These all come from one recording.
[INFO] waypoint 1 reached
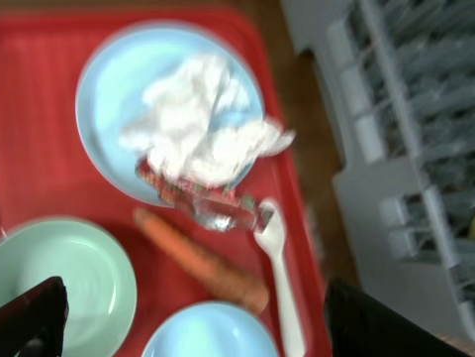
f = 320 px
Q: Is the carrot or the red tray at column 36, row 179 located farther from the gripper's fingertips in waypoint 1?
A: The red tray
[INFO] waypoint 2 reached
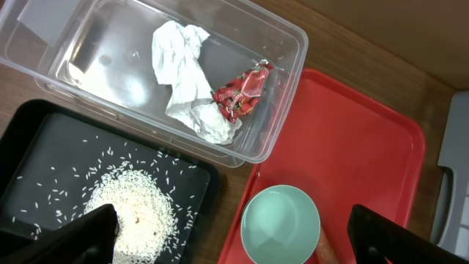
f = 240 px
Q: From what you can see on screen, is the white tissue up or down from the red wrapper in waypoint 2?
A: Up
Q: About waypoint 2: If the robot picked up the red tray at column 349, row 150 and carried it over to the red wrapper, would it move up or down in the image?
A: Up
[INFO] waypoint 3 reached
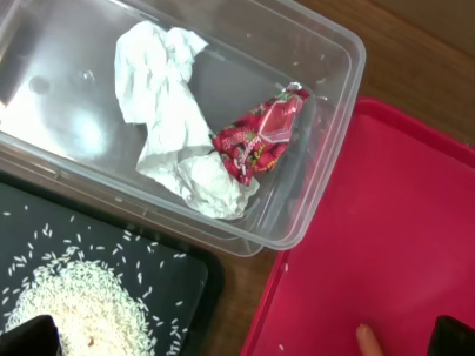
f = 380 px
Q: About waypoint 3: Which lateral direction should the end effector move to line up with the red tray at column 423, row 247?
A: Right
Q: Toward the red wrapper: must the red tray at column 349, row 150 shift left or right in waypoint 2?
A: Left
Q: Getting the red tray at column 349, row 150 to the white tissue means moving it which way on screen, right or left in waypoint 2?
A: Left
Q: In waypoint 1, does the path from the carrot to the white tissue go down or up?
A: Up
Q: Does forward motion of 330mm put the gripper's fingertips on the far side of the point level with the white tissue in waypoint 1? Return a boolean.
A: True
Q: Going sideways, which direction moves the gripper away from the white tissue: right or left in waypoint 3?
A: Right
